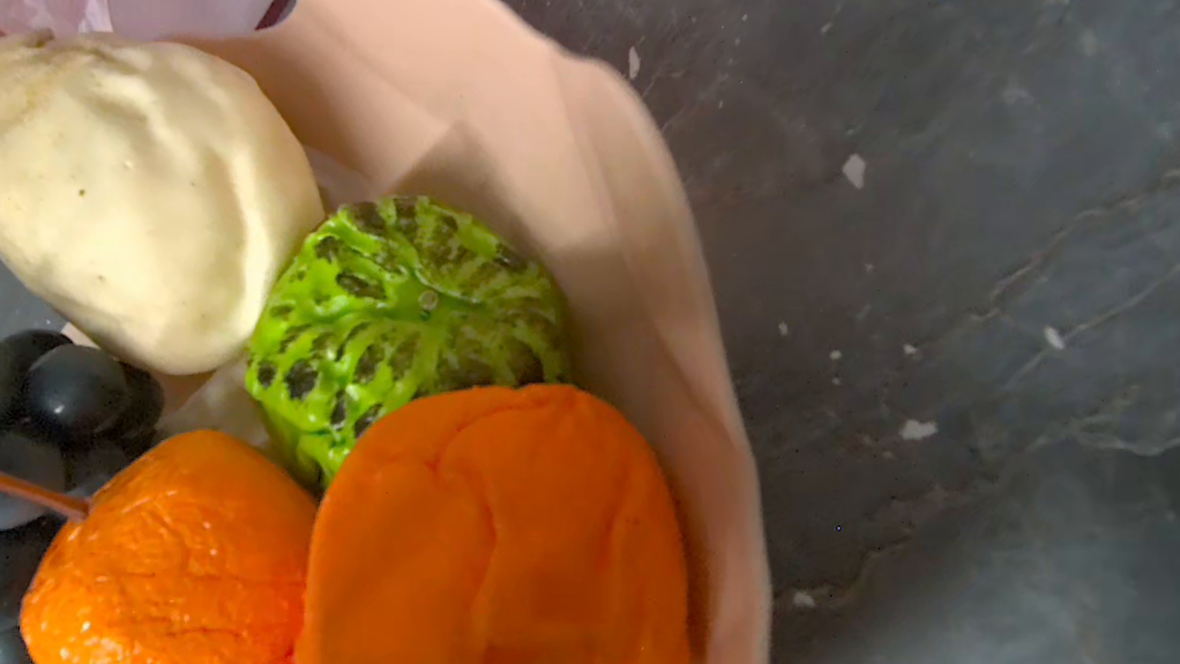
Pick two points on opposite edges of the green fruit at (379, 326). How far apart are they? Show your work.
Physical size ≈ 6.0 cm
Opposite edges: (247, 384), (531, 261)
Size in pixels = √((531 - 247)² + (384 - 261)²) = 309 px
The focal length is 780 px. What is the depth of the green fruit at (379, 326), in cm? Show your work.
Distance = focal length × physical size / size in pixels = 780 × 6.0 / 309 = 15.1 cm
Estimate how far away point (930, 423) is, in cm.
14.2
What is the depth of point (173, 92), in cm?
15.9
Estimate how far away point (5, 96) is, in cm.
15.8
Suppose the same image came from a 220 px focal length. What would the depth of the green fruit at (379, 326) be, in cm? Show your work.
Distance = focal length × physical size / size in pixels = 220 × 6.0 / 309 = 4.3 cm
